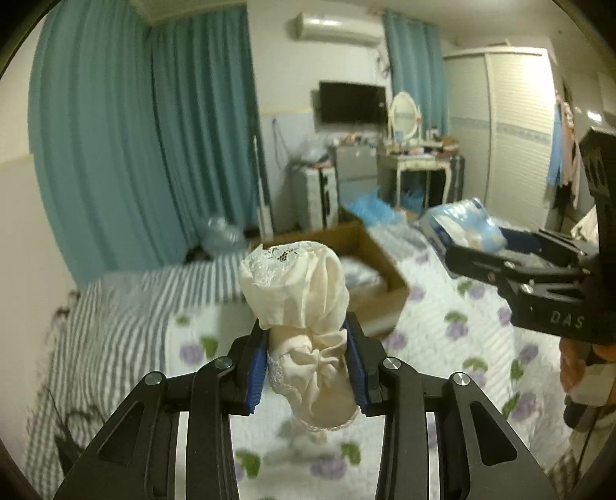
Checking: how far is pixel 409,84 from my camera right now?
Answer:
About 180.3cm
please estimate depth for pixel 419,298
Answer:
About 40.8cm
Can you tell me whether pixel 280,414 or pixel 114,195 is closer to the camera?
Answer:
Pixel 280,414
Please compare pixel 318,350 and pixel 492,381 and say which is nearer to the camera.
Answer:
Pixel 318,350
Please estimate how far pixel 318,350 lies from pixel 114,195.
Answer:
About 129.7cm
How far does pixel 248,154 lie from the point of view of this shot?
Answer:
About 192.7cm
Distance of pixel 280,414 relative to pixel 419,298?
Answer:
About 31.4cm
I need the actual distance from pixel 492,381 to pixel 409,84, not the on-screen one.
Answer:
About 266.3cm
